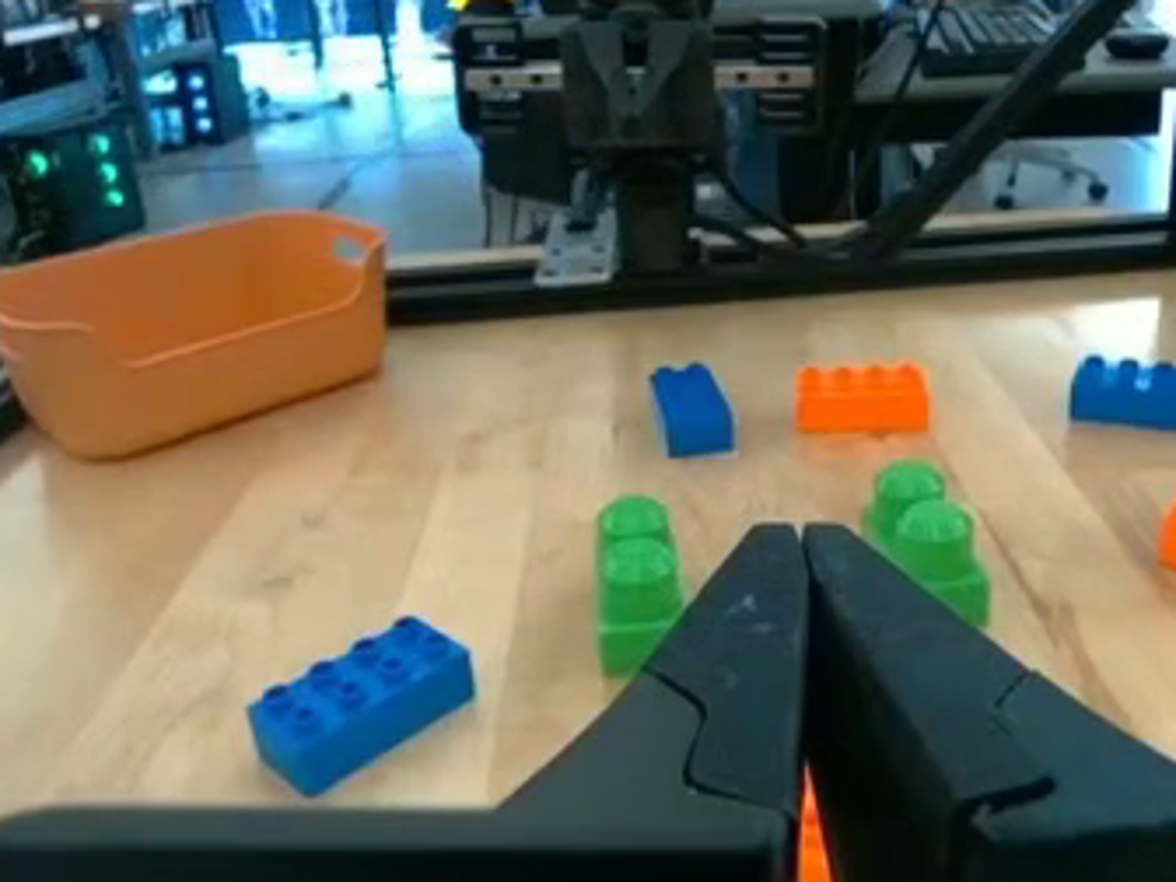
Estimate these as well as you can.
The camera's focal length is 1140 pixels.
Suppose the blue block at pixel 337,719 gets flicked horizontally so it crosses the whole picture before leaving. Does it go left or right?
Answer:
Right
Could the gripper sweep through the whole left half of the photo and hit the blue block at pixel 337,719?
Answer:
Yes
